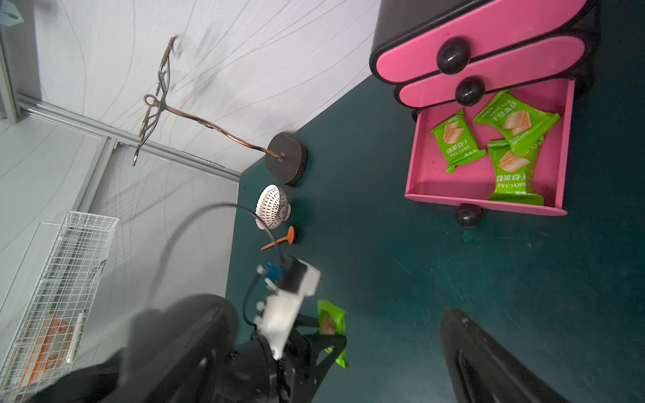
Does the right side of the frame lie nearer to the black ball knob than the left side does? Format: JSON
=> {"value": "yes"}
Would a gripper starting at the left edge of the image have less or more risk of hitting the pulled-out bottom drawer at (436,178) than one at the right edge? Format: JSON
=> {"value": "less"}
